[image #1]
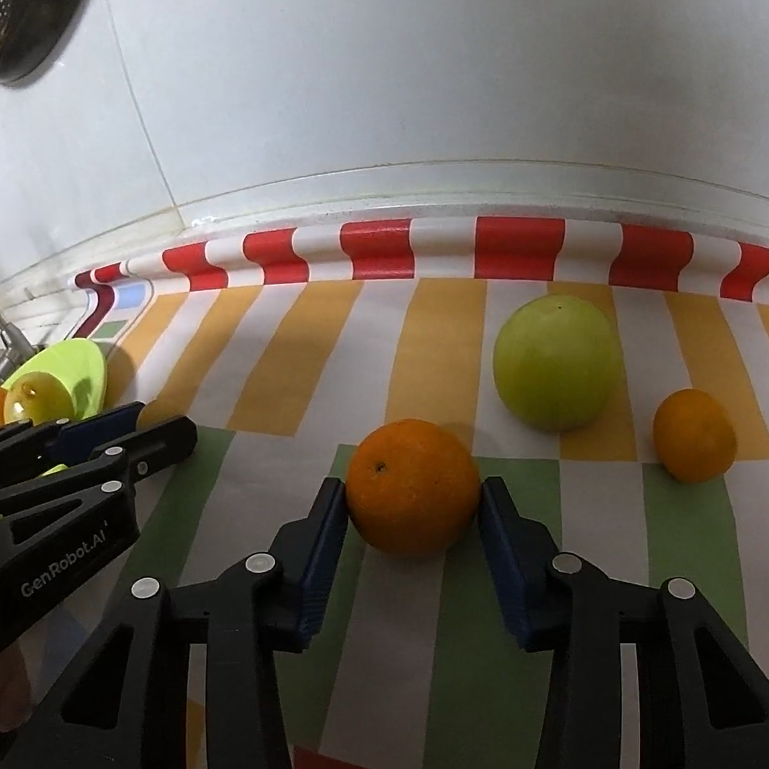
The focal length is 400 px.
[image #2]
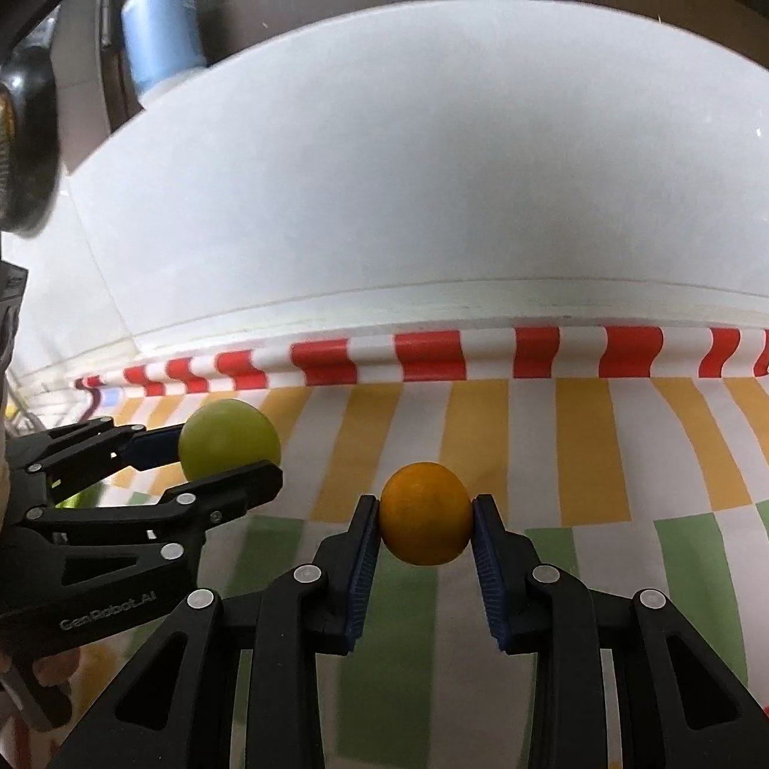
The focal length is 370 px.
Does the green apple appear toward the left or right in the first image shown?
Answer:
right
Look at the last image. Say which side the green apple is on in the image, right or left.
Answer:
left
